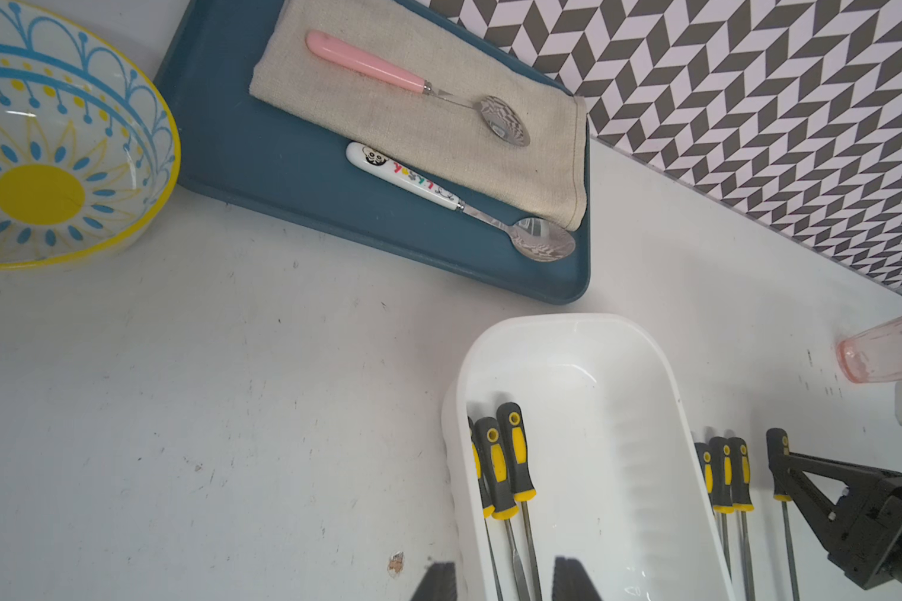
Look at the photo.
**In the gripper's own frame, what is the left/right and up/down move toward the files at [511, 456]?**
right by 24 mm; down by 100 mm

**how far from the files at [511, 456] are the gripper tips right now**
~178 mm

